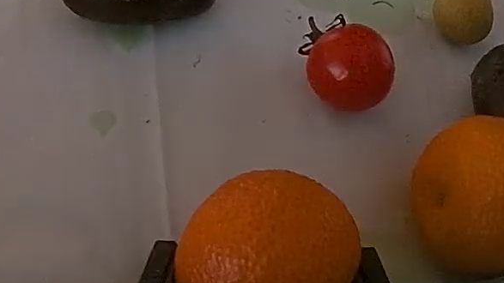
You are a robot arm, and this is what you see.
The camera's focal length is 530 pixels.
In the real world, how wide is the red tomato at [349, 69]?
2.6 centimetres
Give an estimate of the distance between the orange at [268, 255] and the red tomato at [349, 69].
6.9 centimetres
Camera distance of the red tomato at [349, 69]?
14.7 centimetres
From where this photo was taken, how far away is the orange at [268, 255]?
9.5 centimetres
